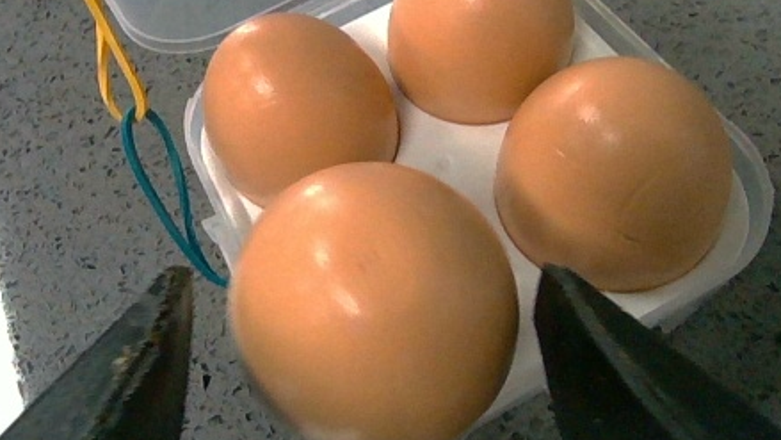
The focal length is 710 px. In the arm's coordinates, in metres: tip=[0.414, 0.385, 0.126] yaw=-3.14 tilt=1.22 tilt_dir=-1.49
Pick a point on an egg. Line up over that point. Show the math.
Egg: pixel (374, 307)
Where the gripper would land: (350, 287)
Error right in the image ≈ 0.004 m
Error up in the image ≈ -0.007 m
Image right, in the arm's axes = (cos(yaw), sin(yaw)) = (cos(-3.14), sin(-3.14)) = (-1.000, -0.002)
Image up, in the arm's axes = (-sin(yaw), cos(yaw)) = (0.002, -1.000)
Move = error right × image right + error up × image up = 0.004 × (-1.000, -0.002) + (-0.007) × (0.002, -1.000) = (-0.004, 0.007) m
Goal = tip + move = (0.414, 0.385) + (-0.004, 0.007) = (0.410, 0.392) m
Length of the move = √((-0.004)² + 0.007²) = 0.008 m
Already lined up (within 0.02 m)? 0.008 < 0.02, so yes
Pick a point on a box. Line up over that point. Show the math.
Box: pixel (739, 228)
Where the gripper would land: (350, 287)
Error right in the image ≈ 0.067 m
Error up in the image ≈ 0.021 m
Image right, in the arm's axes = (cos(yaw), sin(yaw)) = (cos(-3.14), sin(-3.14)) = (-1.000, -0.002)
Image up, in the arm's axes = (-sin(yaw), cos(yaw)) = (0.002, -1.000)
Move = error right × image right + error up × image up = 0.067 × (-1.000, -0.002) + 0.021 × (0.002, -1.000) = (-0.067, -0.021) m
Goal = tip + move = (0.414, 0.385) + (-0.067, -0.021) = (0.347, 0.364) m
Length of the move = √((-0.067)² + (-0.021)²) = 0.070 m
Already lined up (within 0.02 m)? 0.070 ≥ 0.02, so no
